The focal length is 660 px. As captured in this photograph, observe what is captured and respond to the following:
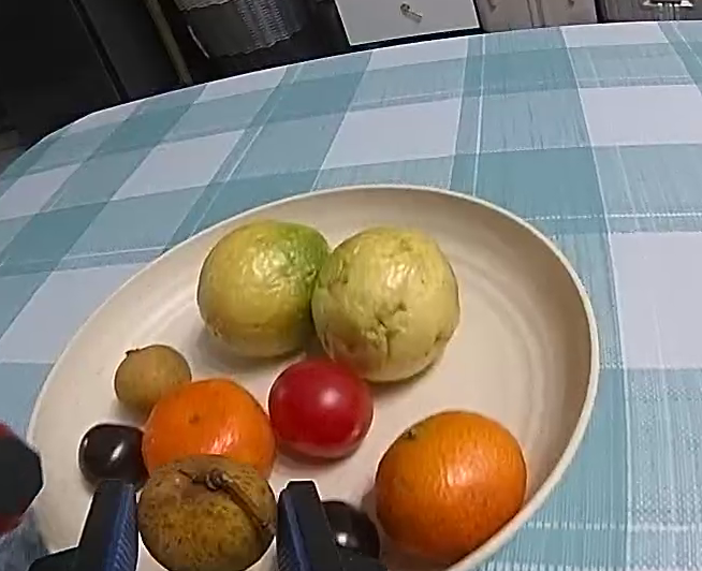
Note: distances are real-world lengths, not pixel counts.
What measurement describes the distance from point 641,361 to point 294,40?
1.844m

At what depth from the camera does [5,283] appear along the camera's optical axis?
1.332 feet

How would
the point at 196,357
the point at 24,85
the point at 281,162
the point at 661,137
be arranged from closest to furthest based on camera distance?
1. the point at 196,357
2. the point at 661,137
3. the point at 281,162
4. the point at 24,85

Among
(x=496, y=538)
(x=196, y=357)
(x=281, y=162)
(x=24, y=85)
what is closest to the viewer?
(x=496, y=538)

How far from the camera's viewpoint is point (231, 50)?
1890 mm

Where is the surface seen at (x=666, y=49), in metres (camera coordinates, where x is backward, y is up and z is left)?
(-0.437, 0.178, -0.246)

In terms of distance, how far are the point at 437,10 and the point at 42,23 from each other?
1253 millimetres

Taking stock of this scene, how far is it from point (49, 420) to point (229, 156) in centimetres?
28.1

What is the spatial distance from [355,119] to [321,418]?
0.304 m

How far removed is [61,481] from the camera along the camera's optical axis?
8.28 inches

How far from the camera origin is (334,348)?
221 mm

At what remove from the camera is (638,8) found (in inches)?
58.52

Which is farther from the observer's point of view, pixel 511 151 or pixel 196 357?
pixel 511 151

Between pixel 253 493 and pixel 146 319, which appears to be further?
pixel 146 319

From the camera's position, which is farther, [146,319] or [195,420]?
[146,319]

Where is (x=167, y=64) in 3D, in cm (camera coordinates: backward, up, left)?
(-212.3, 77.1, 59.8)

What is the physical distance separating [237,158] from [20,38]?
1.956 m

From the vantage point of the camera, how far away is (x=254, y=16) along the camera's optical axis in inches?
70.81

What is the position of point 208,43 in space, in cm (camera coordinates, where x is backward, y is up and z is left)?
(-190.1, 75.1, 40.7)

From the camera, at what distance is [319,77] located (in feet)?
1.790

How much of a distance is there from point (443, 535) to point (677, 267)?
16.8 centimetres

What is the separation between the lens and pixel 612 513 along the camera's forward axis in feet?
0.594

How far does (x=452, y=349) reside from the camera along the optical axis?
9.62 inches
